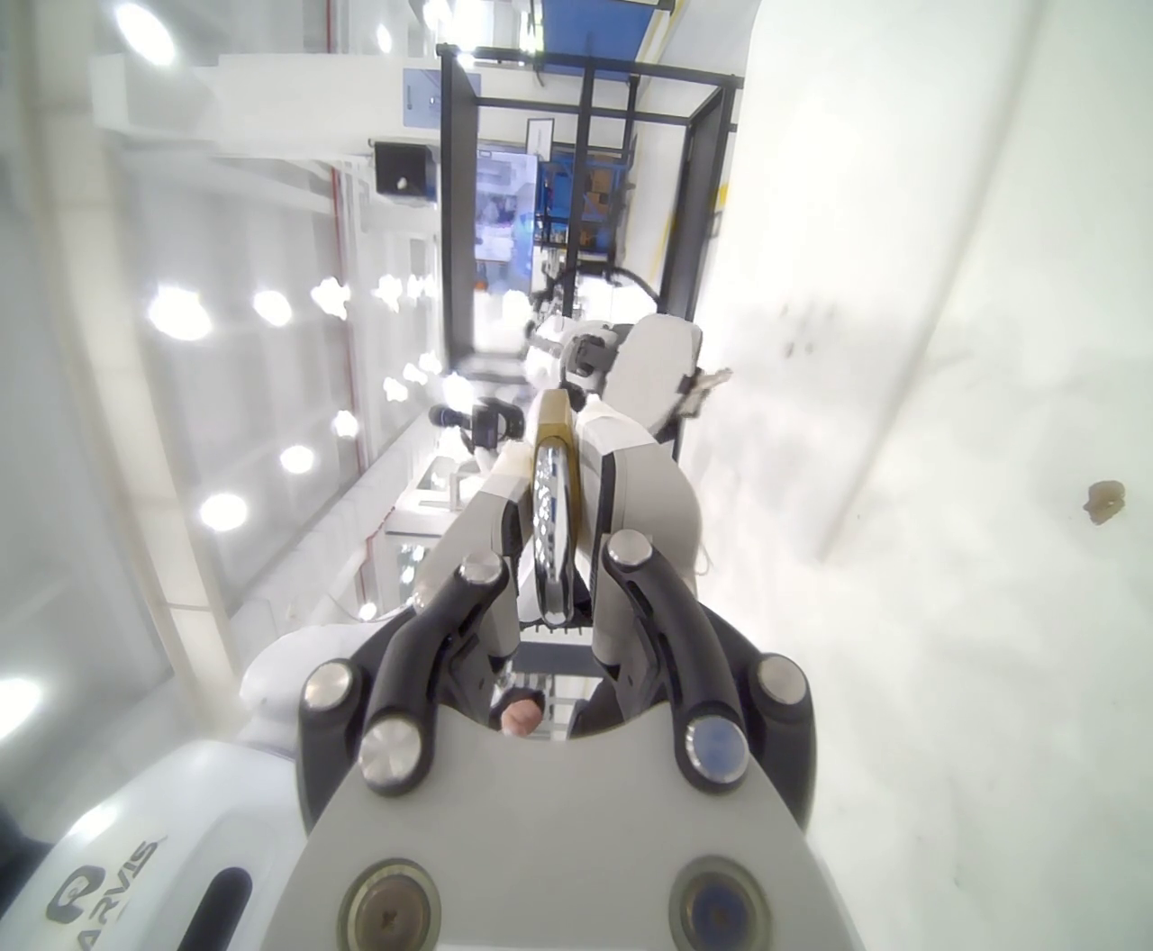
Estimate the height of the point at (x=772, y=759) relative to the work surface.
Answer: 14.1 cm.
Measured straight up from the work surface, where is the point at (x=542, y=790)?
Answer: 17.5 cm.
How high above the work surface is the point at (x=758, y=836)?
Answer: 14.9 cm.
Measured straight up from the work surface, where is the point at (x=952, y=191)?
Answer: 0.0 cm.
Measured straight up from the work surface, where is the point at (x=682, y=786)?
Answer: 15.7 cm.
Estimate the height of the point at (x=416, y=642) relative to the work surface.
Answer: 19.8 cm.
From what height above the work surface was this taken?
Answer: 17.8 cm.
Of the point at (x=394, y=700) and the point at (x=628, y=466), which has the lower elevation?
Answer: The point at (x=628, y=466).
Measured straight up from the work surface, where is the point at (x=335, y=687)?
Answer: 21.0 cm.
